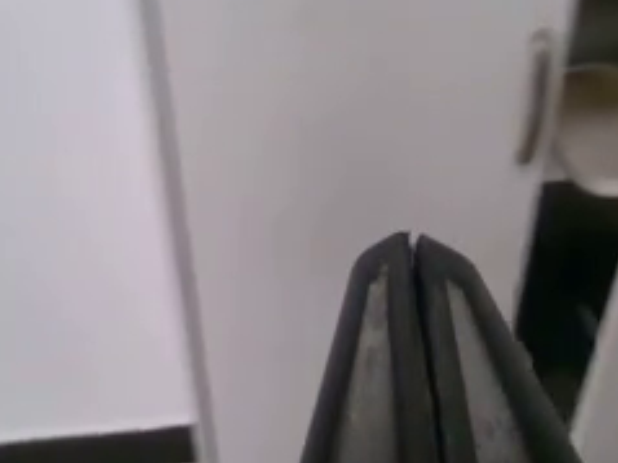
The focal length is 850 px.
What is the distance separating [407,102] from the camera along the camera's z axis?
1.693ft

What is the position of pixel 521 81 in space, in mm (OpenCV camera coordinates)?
(128, -90, 520)

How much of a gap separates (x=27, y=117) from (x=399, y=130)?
0.415 metres

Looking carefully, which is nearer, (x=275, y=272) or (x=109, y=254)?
(x=275, y=272)

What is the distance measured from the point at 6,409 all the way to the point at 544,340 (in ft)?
2.060

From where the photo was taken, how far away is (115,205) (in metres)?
0.857

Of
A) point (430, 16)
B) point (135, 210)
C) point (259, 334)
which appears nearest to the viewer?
point (430, 16)

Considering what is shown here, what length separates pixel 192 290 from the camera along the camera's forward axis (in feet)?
1.852

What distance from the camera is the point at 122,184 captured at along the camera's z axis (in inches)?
33.24

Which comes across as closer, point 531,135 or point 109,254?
point 531,135

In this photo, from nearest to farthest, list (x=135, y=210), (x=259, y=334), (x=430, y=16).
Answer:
(x=430, y=16) < (x=259, y=334) < (x=135, y=210)

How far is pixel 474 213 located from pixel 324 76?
14.9 centimetres

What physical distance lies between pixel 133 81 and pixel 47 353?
1.150 feet

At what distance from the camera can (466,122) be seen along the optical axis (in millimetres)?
531

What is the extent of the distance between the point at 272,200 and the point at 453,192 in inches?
4.72

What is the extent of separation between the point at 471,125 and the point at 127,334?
1.816 ft

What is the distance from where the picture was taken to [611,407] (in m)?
0.613

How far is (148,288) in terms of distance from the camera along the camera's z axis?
36.15 inches

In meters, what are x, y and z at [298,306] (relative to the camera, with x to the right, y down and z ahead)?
(-0.008, 0.054, 0.595)

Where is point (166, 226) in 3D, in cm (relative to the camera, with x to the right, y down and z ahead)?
(-8.7, -0.2, 52.2)

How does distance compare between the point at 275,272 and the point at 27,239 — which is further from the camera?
the point at 27,239

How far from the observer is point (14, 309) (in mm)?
920

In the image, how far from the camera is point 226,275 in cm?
56.7
